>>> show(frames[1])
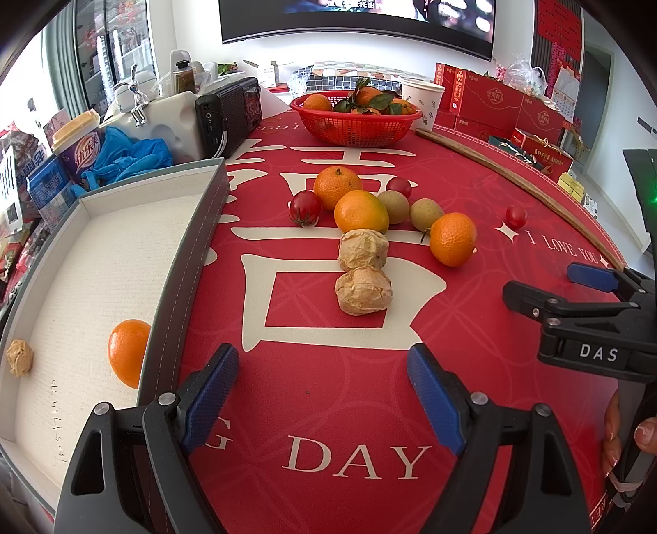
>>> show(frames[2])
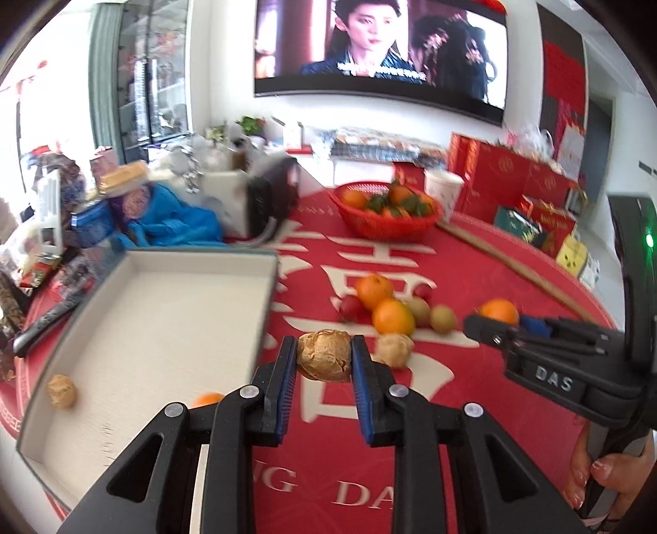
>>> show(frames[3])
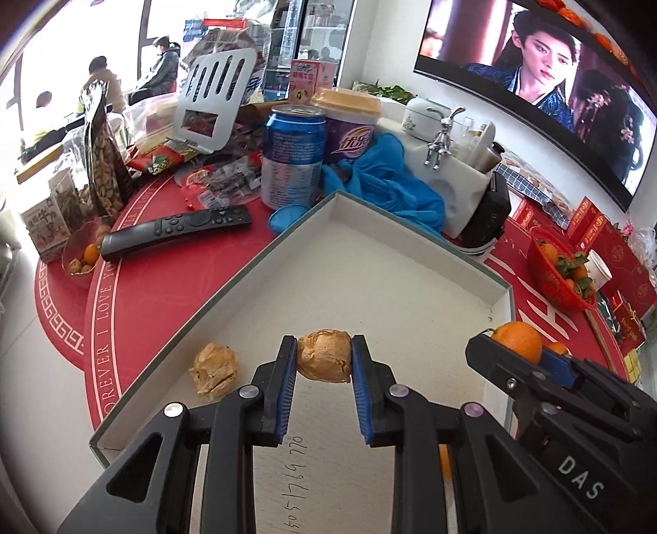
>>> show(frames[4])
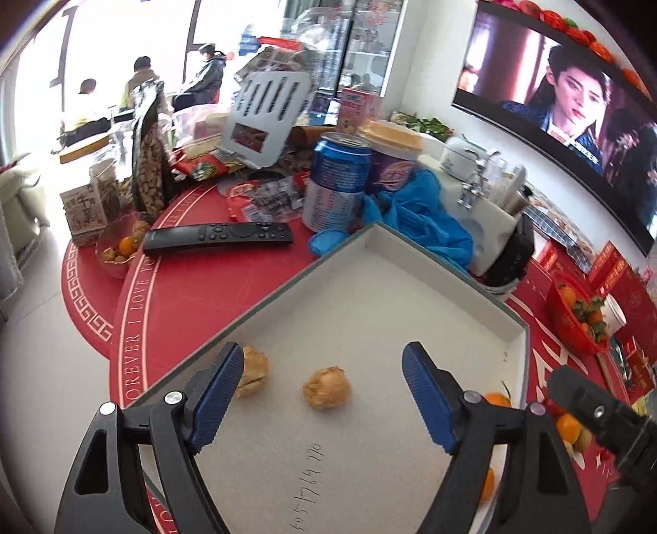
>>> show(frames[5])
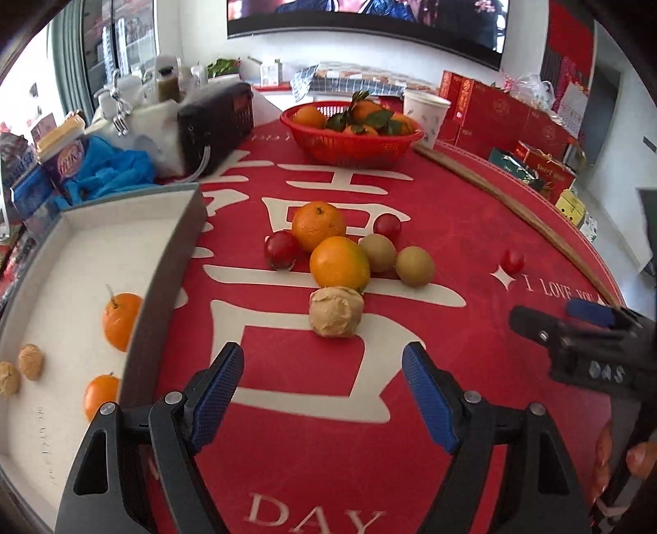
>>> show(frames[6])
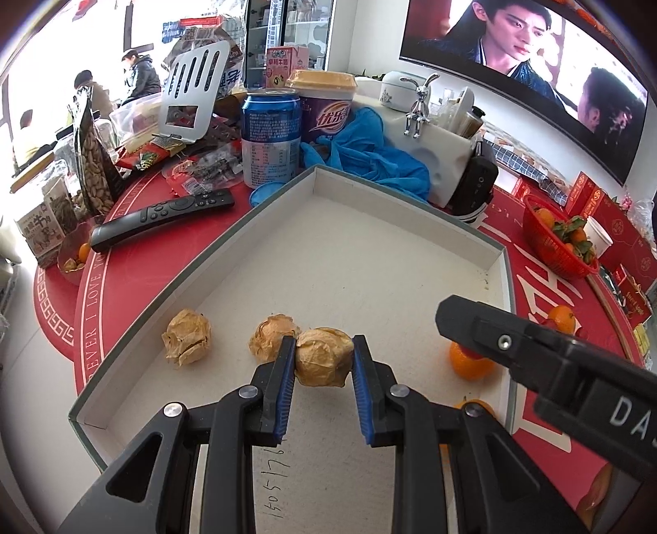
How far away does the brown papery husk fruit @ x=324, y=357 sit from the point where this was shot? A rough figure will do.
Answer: About 0.10 m.
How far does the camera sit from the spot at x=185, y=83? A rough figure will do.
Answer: About 0.22 m.
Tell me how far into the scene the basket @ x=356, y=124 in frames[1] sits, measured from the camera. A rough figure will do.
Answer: About 0.23 m.
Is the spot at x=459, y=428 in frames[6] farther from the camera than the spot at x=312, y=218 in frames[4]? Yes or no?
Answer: No.
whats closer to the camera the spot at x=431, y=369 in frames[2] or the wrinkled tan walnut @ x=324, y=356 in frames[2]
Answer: The wrinkled tan walnut @ x=324, y=356 in frames[2].
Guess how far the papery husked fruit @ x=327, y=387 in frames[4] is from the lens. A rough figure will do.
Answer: About 0.14 m.
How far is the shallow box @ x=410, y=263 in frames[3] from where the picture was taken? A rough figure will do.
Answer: About 0.24 m.
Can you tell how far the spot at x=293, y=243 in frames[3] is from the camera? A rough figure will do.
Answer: About 0.20 m.
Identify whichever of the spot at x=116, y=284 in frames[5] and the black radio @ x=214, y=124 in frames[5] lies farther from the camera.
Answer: The black radio @ x=214, y=124 in frames[5].
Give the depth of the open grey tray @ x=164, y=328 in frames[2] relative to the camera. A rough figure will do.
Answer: About 0.21 m.
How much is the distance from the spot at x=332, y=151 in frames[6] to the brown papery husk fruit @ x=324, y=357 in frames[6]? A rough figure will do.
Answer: About 0.22 m.
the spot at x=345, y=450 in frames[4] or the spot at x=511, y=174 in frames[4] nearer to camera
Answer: The spot at x=345, y=450 in frames[4].
